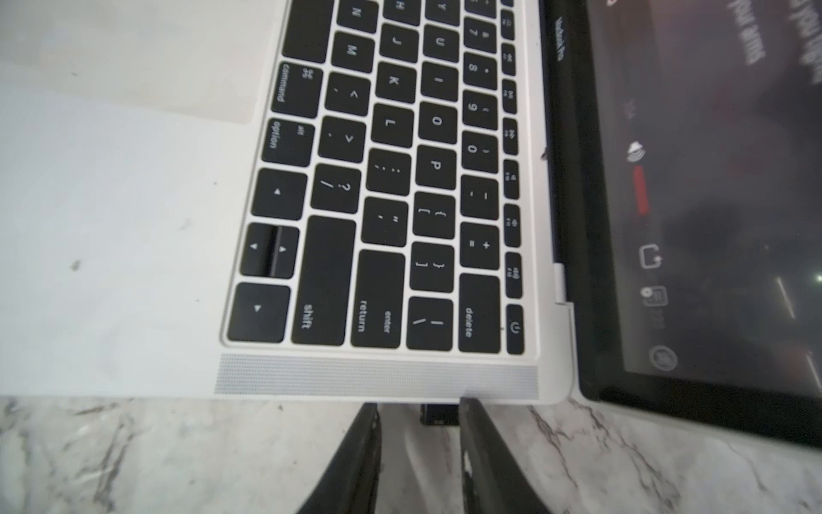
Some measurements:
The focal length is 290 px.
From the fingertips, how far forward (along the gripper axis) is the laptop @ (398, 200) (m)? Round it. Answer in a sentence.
The forward offset of the laptop @ (398, 200) from the gripper's fingertips along the tool axis is 0.04 m.
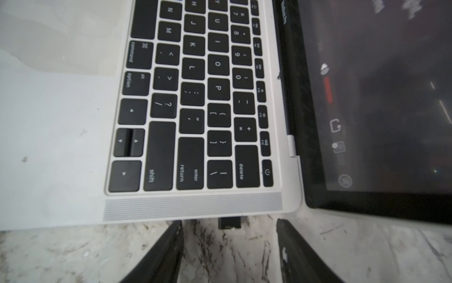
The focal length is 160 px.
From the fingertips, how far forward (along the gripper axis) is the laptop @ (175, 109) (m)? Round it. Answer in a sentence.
The forward offset of the laptop @ (175, 109) from the gripper's fingertips along the tool axis is 0.04 m.
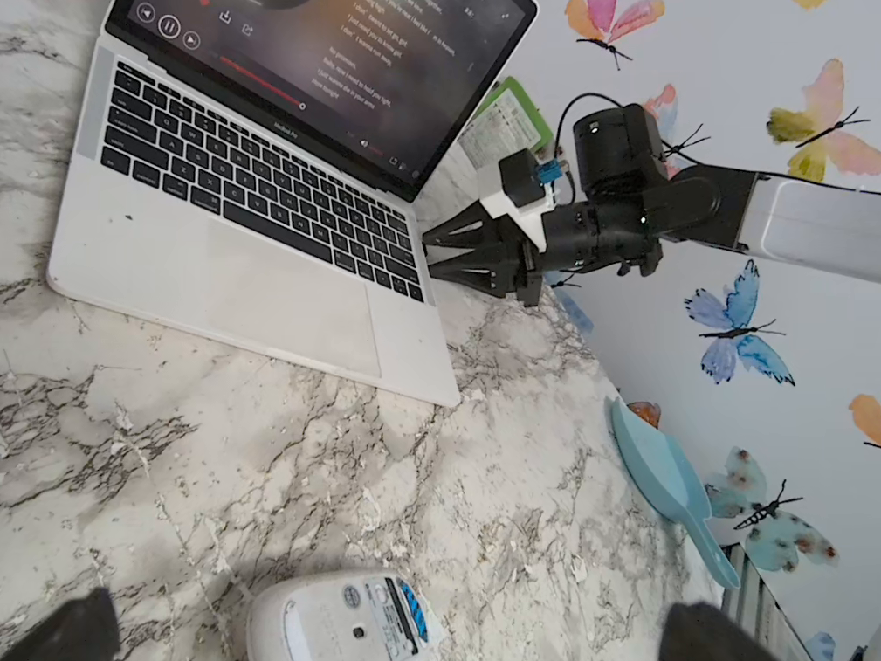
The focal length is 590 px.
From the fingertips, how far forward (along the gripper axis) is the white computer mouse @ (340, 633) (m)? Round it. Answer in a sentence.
The forward offset of the white computer mouse @ (340, 633) from the gripper's fingertips along the tool axis is 0.12 m.
